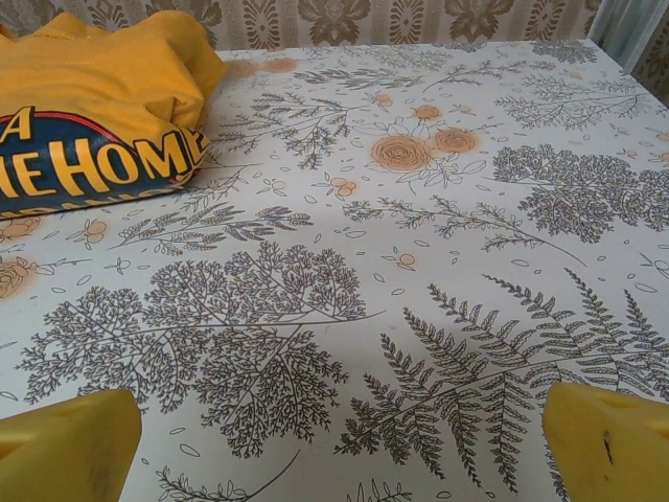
Quick one: fingertip distance to the cloth @ column 102, row 115?
1. 12.0 centimetres
2. 49.1 centimetres
3. 19.2 centimetres
4. 30.7 centimetres
=> 3
